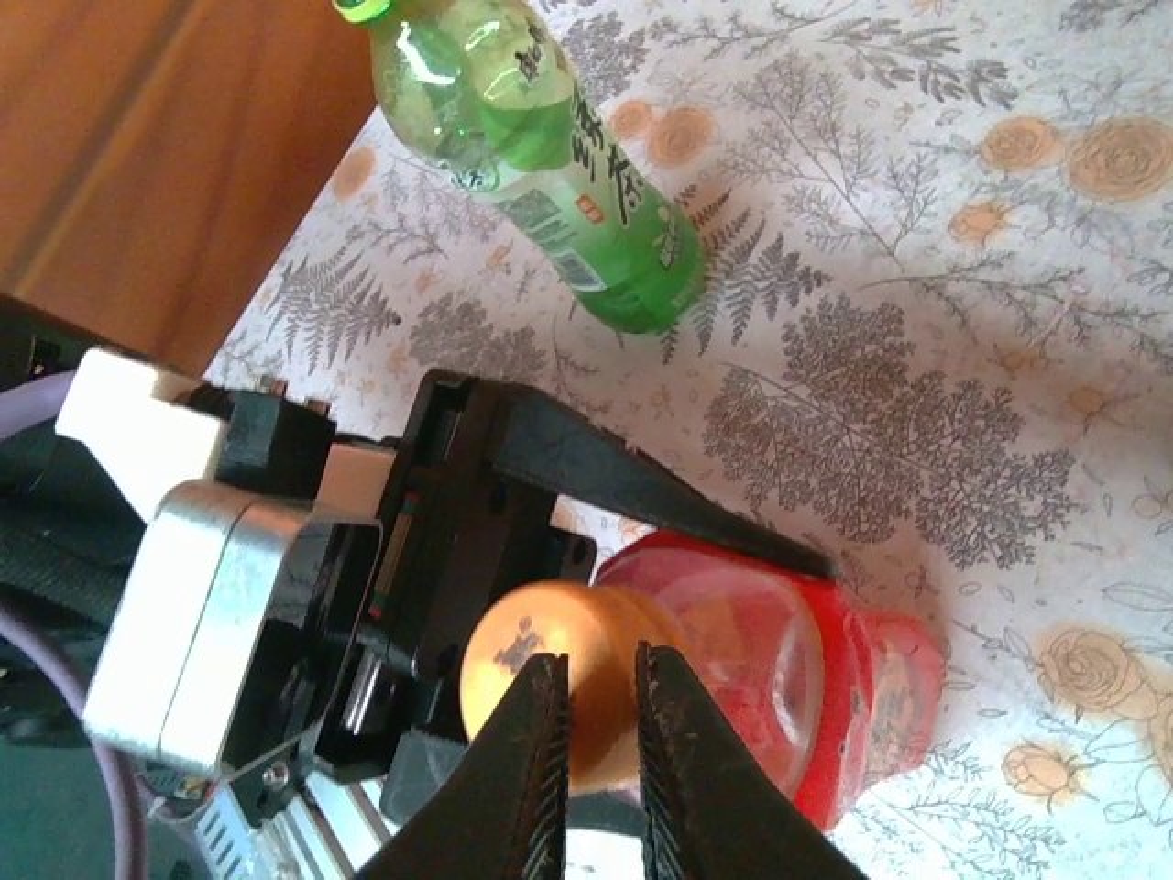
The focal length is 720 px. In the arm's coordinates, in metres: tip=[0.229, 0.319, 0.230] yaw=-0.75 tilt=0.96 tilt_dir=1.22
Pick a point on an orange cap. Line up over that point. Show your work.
Orange cap: pixel (504, 660)
Going straight down, the gripper lands at: (604, 685)
Offset right in the picture: about -0.013 m
Offset up in the picture: about 0.004 m
Picture right, in the arm's axes = (cos(yaw), sin(yaw)) = (cos(-0.75), sin(-0.75)) = (0.732, -0.682)
Picture up, in the arm's axes = (-sin(yaw), cos(yaw)) = (0.682, 0.732)
Move = offset right * picture right + offset up * picture up = -0.013 * (0.732, -0.682) + 0.004 * (0.682, 0.732) = (-0.007, 0.012) m
Target = tip + move = (0.229, 0.319) + (-0.007, 0.012) = (0.222, 0.331) m
Length of the move = sqrt((-0.007)^2 + 0.012^2) = 0.014 m
Lined up before the move (within 0.02 m)? 0.014 < 0.02, so yes
